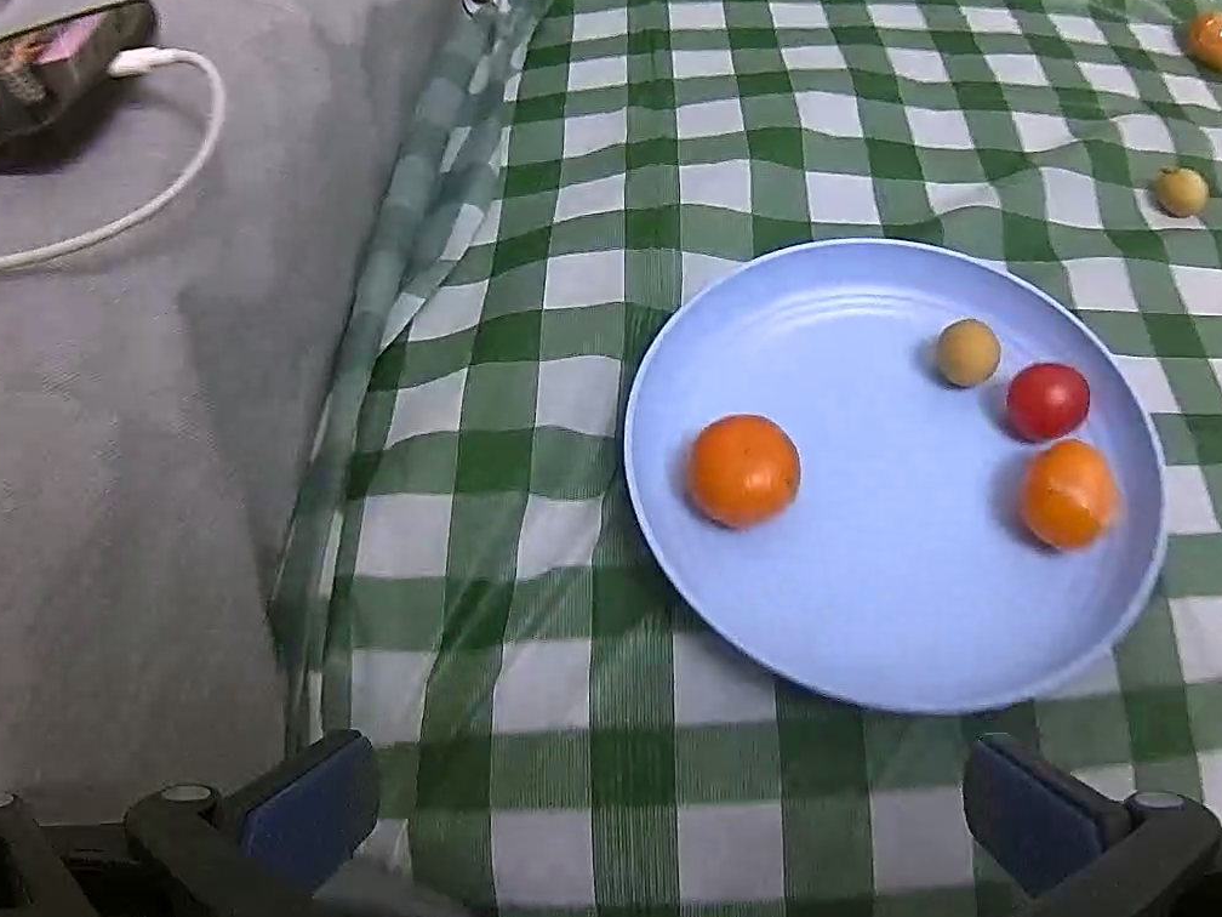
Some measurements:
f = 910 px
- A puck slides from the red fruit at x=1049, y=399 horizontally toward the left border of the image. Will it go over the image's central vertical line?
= yes
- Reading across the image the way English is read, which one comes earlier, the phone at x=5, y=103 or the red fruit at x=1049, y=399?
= the phone
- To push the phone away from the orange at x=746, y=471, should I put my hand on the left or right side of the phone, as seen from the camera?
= right
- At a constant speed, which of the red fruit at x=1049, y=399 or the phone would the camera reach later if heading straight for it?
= the red fruit
